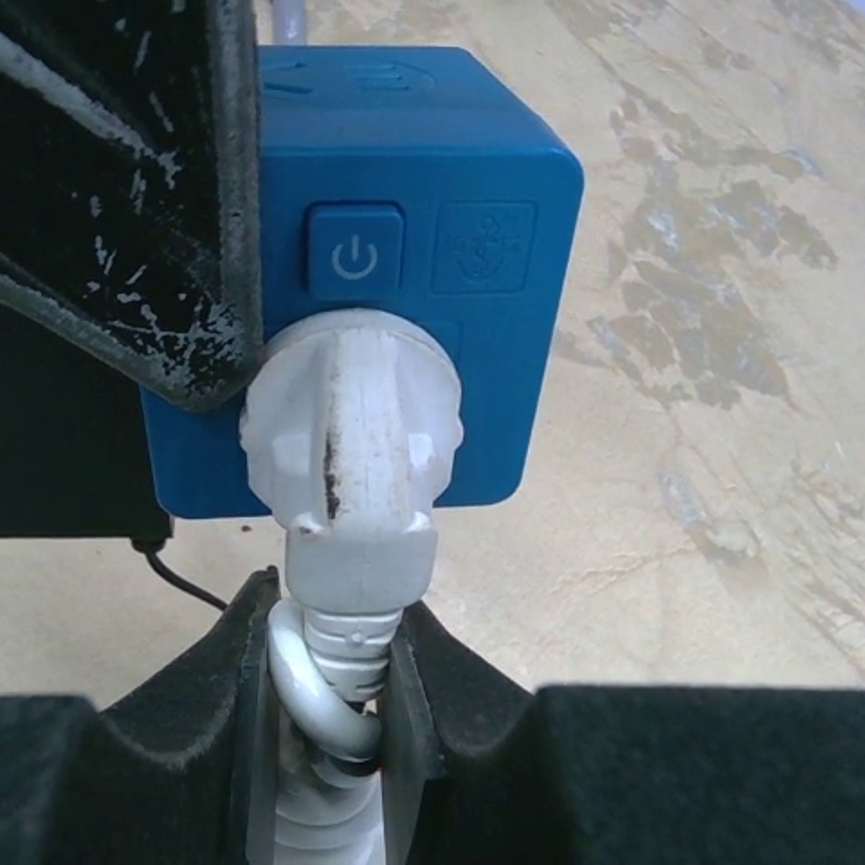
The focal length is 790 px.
Prompt: Is the power button more than 2.4 cm wide, edge to edge? Yes or no?
Response: no

Prompt: Please tell me the depth of the power button as seen from the camera.
Response: about 9.8 cm

Prompt: I'd like the distance from the camera to the blue cube socket.
Response: about 9.6 cm

